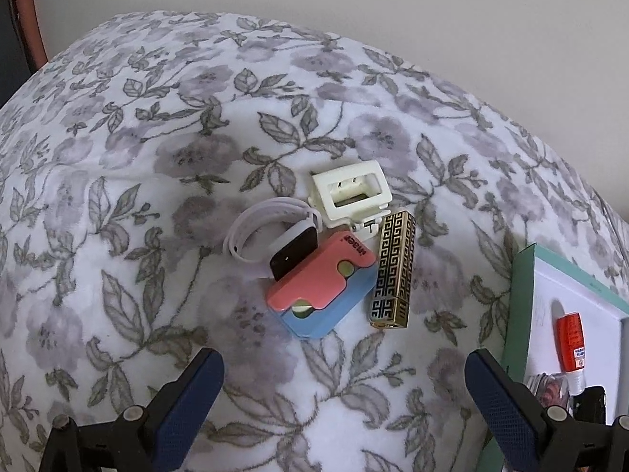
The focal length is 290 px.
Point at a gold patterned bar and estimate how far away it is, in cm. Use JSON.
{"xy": [390, 305], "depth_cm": 17.7}
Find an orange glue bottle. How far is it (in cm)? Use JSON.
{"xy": [570, 344], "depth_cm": 19.6}
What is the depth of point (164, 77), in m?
0.242
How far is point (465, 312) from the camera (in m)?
0.207
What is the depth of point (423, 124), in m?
0.265
